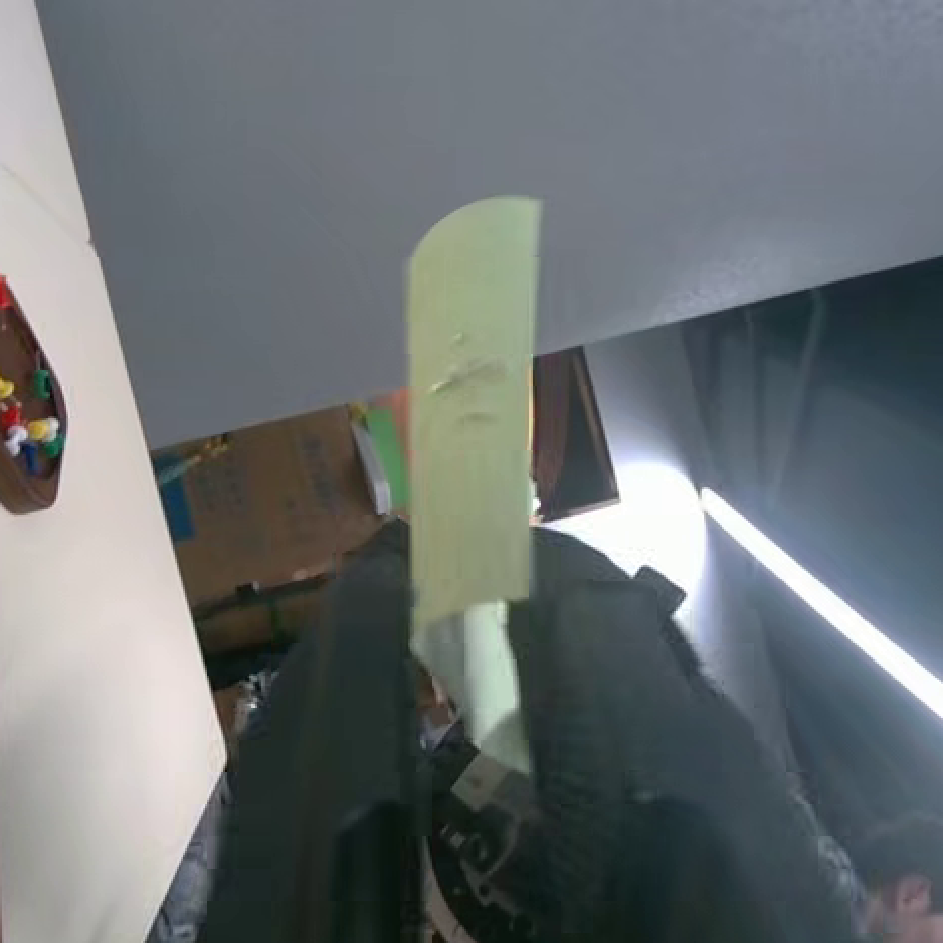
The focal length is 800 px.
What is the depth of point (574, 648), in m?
0.067
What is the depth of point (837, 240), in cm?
96.0
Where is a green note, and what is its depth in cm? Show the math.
Location: (471, 453)
Edge pixels: (409, 413), (531, 416)
Span in the image = √((531 - 409)² + (416 - 413)²) = 122 px
Actual span ≈ 1.3 cm
Distance = focal length × actual span / span in the image = 800 × 1.3 / 122 = 8.5 cm
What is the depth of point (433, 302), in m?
0.086
